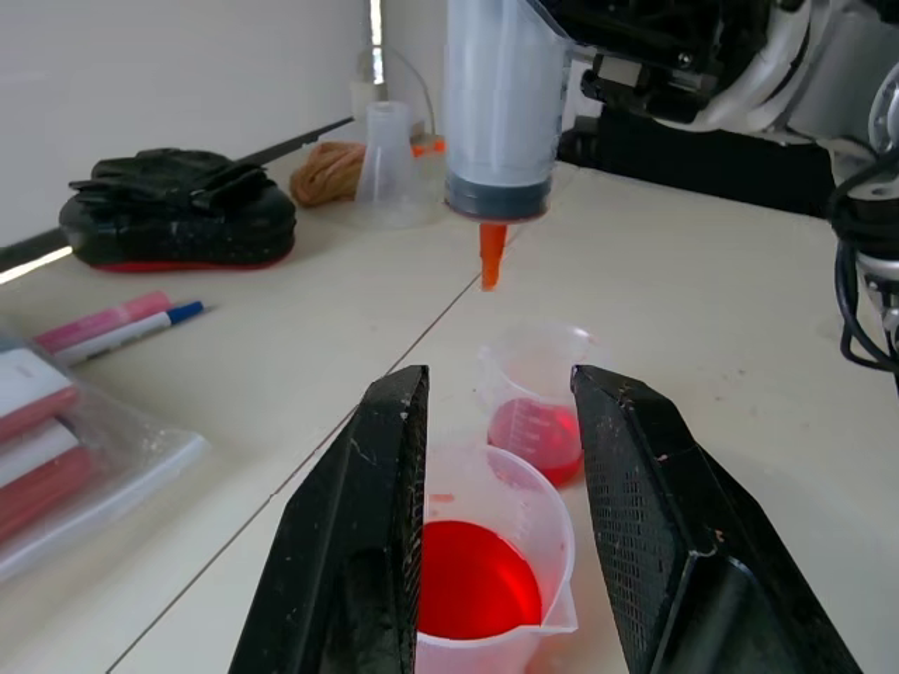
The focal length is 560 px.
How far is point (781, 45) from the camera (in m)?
0.195
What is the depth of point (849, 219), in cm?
27.3
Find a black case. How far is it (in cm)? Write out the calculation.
Position in the image: (176, 212)
Endpoints: (60, 211), (293, 206)
Size in pixels = √((293 - 60)² + (211 - 206)²) = 233 px
True size ≈ 21.6 cm
Depth = focal length × true size / size in pixels = 560 × 21.6 / 233 = 51.9 cm
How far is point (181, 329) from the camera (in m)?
0.467
